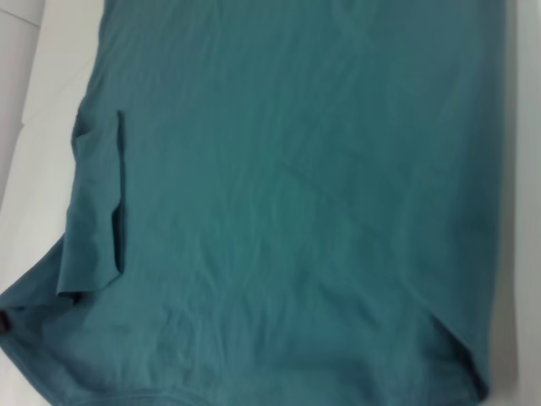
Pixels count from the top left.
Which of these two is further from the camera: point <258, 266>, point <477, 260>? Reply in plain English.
Point <258, 266> is further away.
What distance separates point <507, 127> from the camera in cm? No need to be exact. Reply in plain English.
Depth: 28 cm.
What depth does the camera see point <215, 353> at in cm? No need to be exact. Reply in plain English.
About 35 cm.
